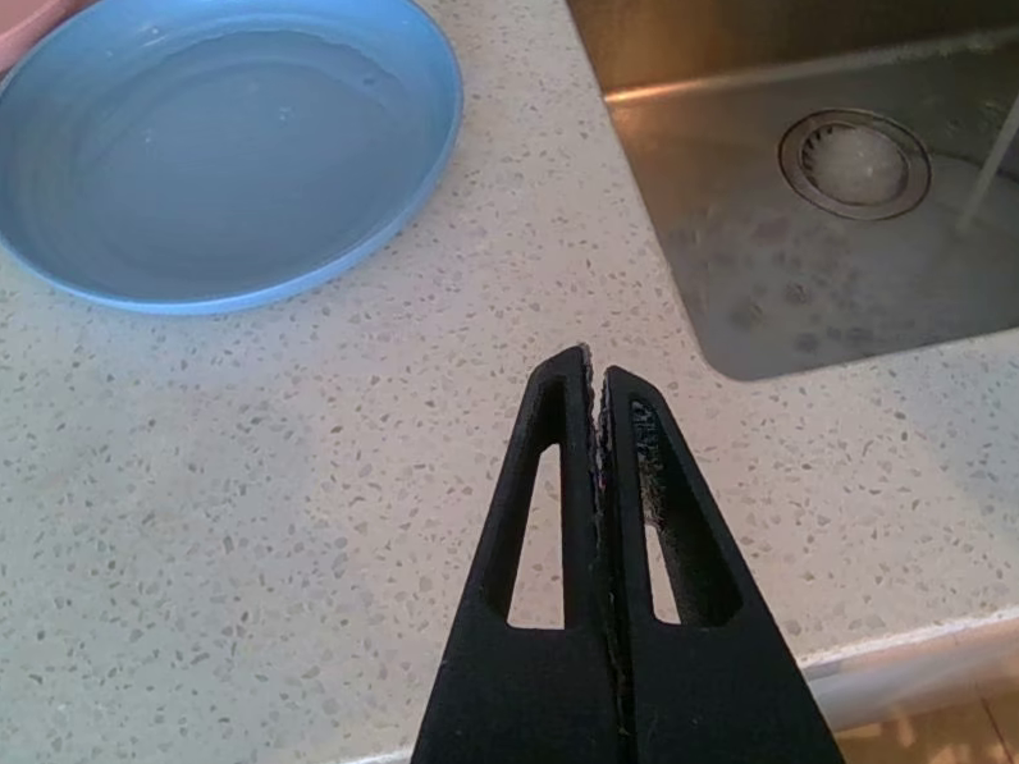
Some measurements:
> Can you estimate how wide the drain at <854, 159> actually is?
About 4.2 in across.
